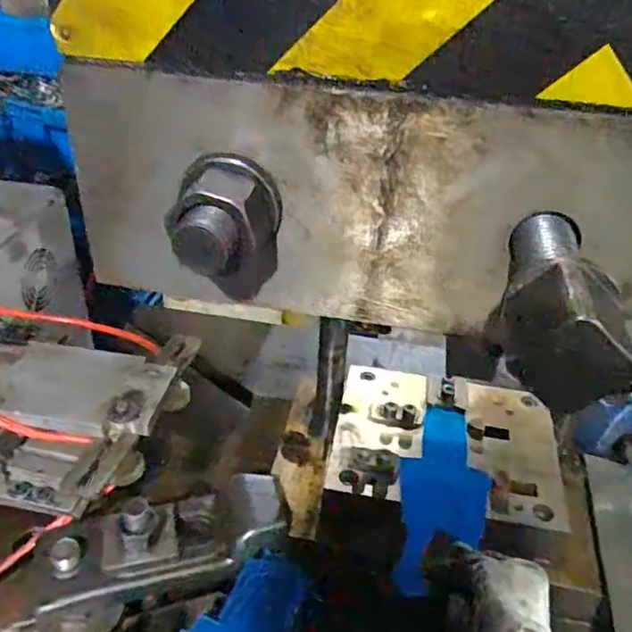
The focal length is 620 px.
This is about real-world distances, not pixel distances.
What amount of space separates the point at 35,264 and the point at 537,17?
40.59 inches

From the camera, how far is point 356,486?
1.700 feet

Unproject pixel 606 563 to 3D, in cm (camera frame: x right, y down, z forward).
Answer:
(23.7, 20.2, 50.1)

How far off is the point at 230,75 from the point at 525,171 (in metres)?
0.116

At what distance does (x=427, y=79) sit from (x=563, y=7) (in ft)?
0.157

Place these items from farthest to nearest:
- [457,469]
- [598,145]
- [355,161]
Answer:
1. [457,469]
2. [355,161]
3. [598,145]

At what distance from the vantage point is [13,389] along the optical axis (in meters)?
0.464

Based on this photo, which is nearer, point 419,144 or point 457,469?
point 419,144

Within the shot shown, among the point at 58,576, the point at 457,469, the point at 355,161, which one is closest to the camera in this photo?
the point at 355,161

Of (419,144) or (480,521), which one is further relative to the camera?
(480,521)

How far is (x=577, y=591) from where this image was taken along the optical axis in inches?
20.38

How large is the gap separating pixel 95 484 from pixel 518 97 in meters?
0.352

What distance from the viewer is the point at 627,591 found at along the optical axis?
18.92 inches

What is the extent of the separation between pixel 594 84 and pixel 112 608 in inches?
20.21

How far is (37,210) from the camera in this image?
106.3cm

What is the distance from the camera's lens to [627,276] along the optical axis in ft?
0.798

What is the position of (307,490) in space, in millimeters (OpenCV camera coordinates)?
(-8, 165, 580)

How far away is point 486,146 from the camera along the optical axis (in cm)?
22.7

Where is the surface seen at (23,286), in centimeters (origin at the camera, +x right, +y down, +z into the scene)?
(-50.1, -5.0, 105.3)

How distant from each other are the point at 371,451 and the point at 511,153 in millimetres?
348

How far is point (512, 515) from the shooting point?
493mm

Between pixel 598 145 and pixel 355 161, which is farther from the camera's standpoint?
pixel 355 161

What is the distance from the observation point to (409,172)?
23.8 cm
